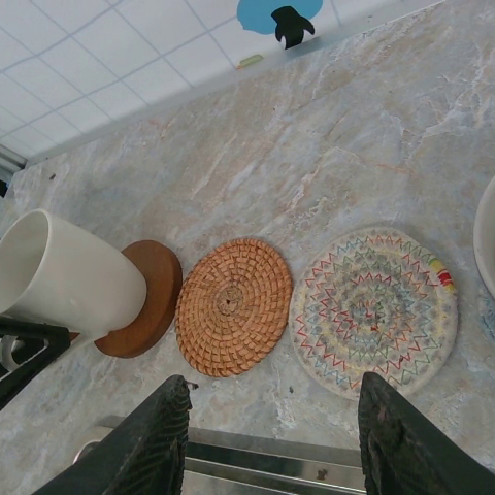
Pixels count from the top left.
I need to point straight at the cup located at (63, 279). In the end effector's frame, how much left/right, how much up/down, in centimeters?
14.3 left, 6.8 down
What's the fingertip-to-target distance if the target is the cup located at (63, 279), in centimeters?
23.0
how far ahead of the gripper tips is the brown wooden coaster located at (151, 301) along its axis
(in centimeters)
22.0
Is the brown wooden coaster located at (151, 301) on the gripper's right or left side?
left
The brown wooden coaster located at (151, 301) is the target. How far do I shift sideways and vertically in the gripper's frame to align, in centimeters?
10.2 left, 12.0 down
